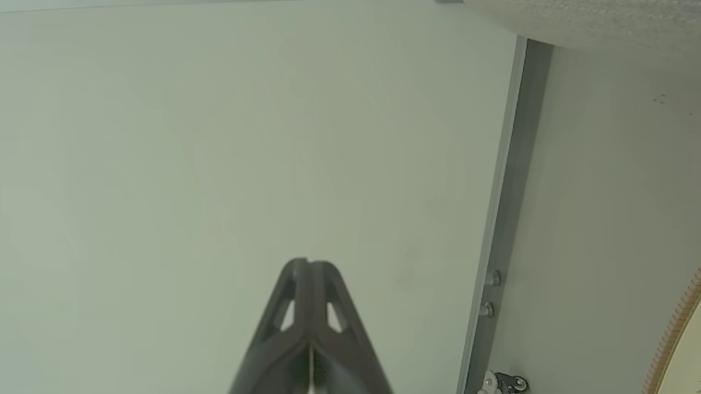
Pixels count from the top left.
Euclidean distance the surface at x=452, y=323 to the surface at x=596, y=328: 13.3 inches
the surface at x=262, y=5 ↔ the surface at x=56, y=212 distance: 21.1 inches
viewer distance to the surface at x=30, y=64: 27.6 inches
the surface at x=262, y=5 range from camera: 29.1 inches
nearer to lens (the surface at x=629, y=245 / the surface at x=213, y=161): The surface at x=629, y=245
